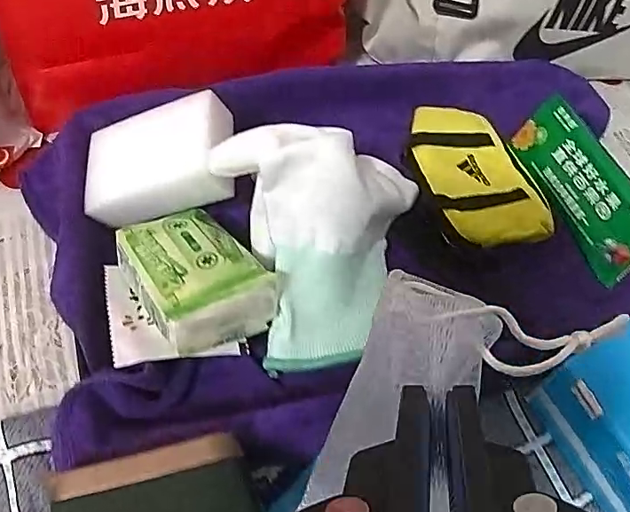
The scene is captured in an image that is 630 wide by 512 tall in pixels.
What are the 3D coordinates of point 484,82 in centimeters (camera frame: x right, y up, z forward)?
(11.6, 12.4, 35.9)

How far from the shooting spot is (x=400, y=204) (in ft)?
0.933

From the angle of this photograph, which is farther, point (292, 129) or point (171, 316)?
point (292, 129)

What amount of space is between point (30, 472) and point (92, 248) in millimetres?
114

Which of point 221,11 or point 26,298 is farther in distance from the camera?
point 221,11

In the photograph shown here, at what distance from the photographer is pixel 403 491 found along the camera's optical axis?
0.083 metres

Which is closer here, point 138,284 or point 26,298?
point 138,284

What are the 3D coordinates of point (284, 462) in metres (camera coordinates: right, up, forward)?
(-0.016, -0.092, 0.234)

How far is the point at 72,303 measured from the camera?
9.28 inches

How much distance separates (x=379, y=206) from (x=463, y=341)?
0.453 ft

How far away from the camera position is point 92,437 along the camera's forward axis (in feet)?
0.654

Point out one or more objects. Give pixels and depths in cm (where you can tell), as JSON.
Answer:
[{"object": "green packet", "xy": [586, 189], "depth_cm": 30.5}, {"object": "purple towel", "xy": [151, 411], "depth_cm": 22.5}, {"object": "green tissue pack", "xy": [195, 287], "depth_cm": 22.6}, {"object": "white sponge block", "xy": [151, 153], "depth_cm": 26.6}, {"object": "white mesh drawstring bag", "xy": [417, 349]}, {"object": "yellow pouch", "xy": [479, 198], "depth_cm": 30.0}]

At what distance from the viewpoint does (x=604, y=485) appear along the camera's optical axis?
0.707 ft

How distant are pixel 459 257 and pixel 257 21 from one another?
0.621ft

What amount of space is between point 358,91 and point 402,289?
233mm

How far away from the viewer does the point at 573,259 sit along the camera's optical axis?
30.5 cm

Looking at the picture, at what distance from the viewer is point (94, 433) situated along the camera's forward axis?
0.200 m

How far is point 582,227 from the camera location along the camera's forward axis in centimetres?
30.5
